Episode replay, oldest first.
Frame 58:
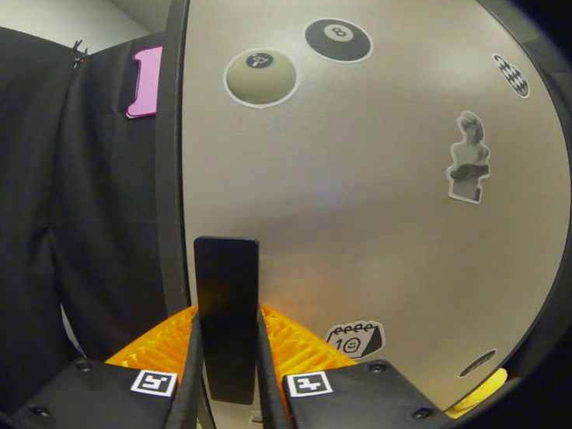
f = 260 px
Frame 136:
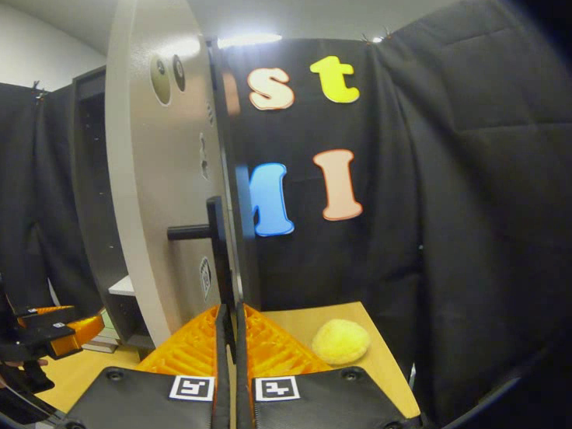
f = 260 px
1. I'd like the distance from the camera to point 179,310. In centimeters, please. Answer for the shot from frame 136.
13.8 cm.
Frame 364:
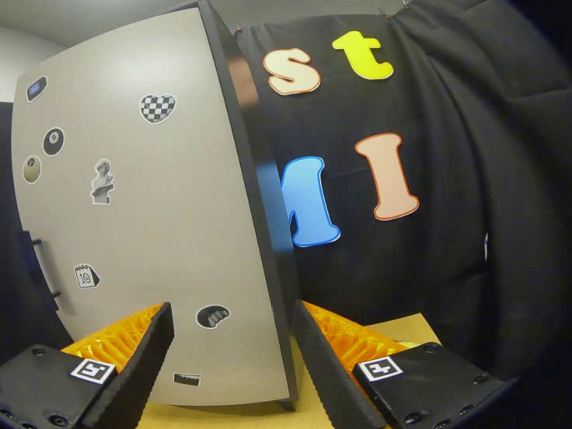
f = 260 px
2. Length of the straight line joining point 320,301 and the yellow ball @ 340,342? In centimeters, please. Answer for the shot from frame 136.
42.5 cm.
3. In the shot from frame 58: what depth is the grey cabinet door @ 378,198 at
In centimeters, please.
12.5 cm.
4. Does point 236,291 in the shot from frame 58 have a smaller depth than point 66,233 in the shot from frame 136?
Yep.
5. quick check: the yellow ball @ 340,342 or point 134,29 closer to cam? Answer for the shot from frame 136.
Point 134,29.
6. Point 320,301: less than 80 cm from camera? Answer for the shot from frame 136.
Nope.
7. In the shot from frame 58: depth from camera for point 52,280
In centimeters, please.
65.2 cm.
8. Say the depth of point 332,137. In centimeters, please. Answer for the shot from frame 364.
77.2 cm.
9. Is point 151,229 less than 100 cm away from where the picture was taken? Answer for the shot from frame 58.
Yep.
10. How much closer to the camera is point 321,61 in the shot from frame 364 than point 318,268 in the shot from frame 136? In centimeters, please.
22.8 cm.
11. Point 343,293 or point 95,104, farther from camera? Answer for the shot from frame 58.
Point 95,104.
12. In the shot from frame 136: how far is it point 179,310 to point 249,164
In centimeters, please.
84.1 cm.
